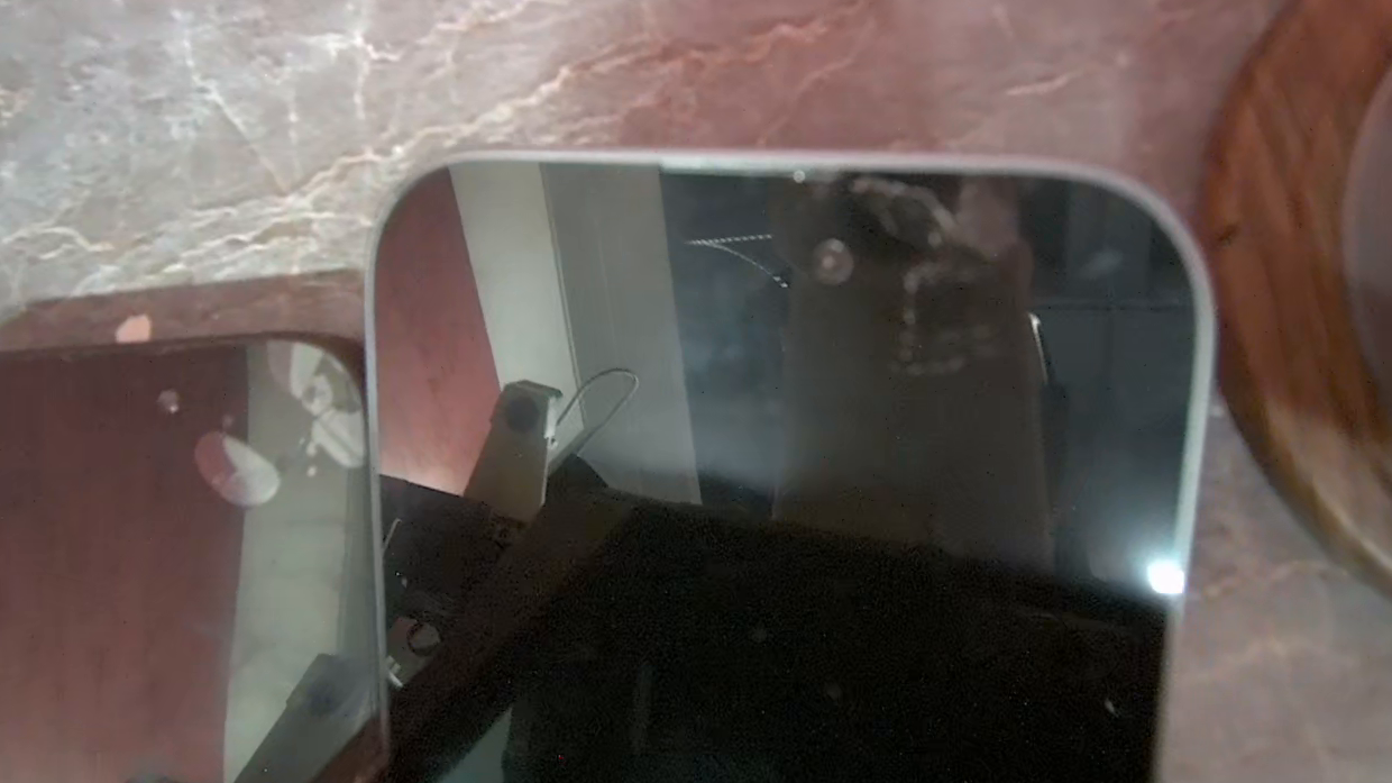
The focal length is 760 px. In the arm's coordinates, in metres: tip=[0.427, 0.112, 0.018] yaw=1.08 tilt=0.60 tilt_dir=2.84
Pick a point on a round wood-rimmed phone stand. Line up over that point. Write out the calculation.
Round wood-rimmed phone stand: pixel (1331, 443)
Going straight down, the gripper lands at: (708, 728)
Offset right in the image ≈ 0.076 m
Offset up in the image ≈ 0.032 m
Image right, in the arm's axes = (cos(yaw), sin(yaw)) = (cos(1.08), sin(1.08)) = (0.471, 0.882)
Image up, in the arm's axes = (-sin(yaw), cos(yaw)) = (-0.882, 0.471)
Move = offset right * image right + offset up * image up = 0.076 * (0.471, 0.882) + 0.032 * (-0.882, 0.471) = (0.008, 0.082) m
Goal = tip + move = (0.427, 0.112) + (0.008, 0.082) = (0.435, 0.194) m
Length of the move = sqrt(0.008^2 + 0.082^2) = 0.082 m
Lined up already (within 0.02 m)? 0.082 >= 0.02, so no
